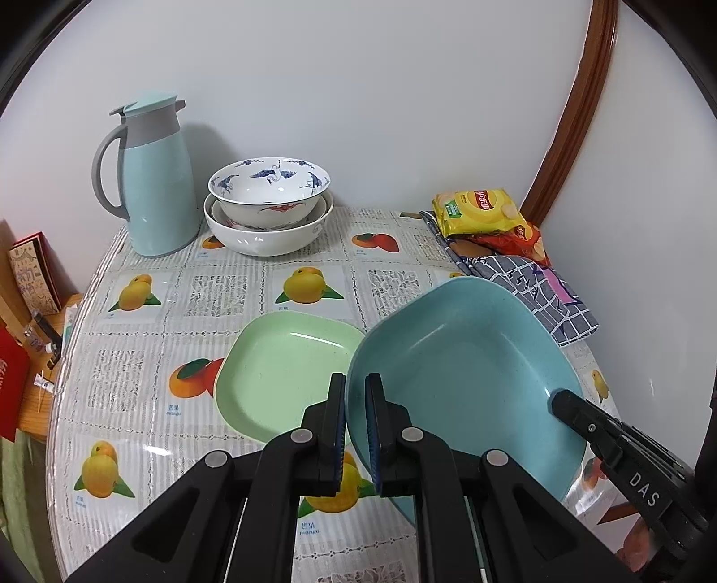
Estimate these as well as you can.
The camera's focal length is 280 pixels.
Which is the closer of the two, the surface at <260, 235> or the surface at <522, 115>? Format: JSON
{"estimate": "surface at <260, 235>"}
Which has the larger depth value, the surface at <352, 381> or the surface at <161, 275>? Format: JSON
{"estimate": "surface at <161, 275>"}
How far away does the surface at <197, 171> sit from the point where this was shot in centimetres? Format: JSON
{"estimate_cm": 39.1}
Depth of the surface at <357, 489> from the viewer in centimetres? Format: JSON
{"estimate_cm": 21.6}
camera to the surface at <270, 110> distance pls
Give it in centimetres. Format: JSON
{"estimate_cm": 35.3}
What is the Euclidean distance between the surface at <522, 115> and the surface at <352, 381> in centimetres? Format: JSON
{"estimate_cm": 69.3}
